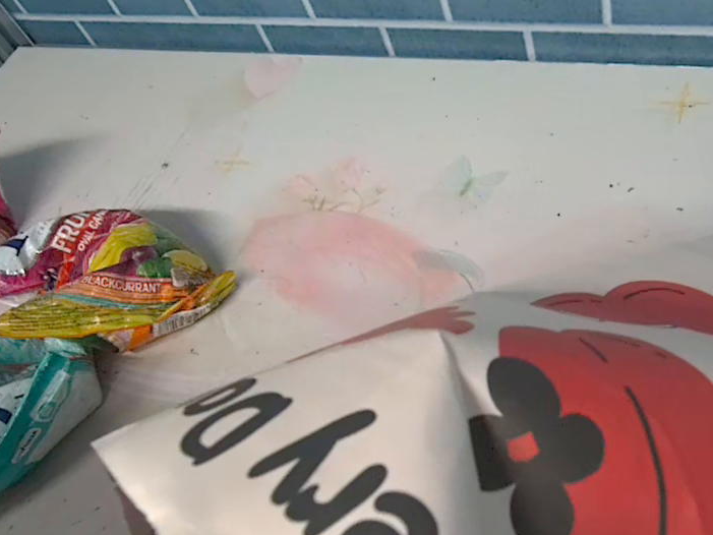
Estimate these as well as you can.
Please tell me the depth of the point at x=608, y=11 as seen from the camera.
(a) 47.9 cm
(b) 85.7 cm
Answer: (a)
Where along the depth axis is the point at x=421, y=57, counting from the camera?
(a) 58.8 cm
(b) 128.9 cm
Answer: (a)
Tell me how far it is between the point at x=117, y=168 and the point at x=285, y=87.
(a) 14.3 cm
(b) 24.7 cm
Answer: (a)
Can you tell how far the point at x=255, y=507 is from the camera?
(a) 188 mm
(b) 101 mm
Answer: (b)
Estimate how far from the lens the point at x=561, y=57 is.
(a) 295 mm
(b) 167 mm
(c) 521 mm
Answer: (c)
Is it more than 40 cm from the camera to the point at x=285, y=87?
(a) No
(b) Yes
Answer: (b)
